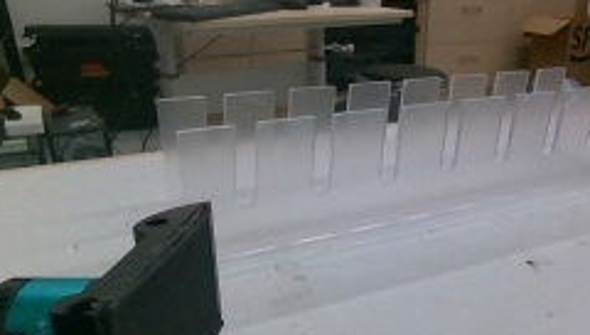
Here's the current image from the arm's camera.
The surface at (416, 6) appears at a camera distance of 115.0 inches.
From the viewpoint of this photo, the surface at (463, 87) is 13.8 inches away.
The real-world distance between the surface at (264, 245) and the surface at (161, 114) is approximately 3.5 inches.
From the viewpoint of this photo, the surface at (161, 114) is 11.6 inches away.
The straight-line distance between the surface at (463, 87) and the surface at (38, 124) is 57.3 inches.
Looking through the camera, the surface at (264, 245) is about 10.9 inches away.
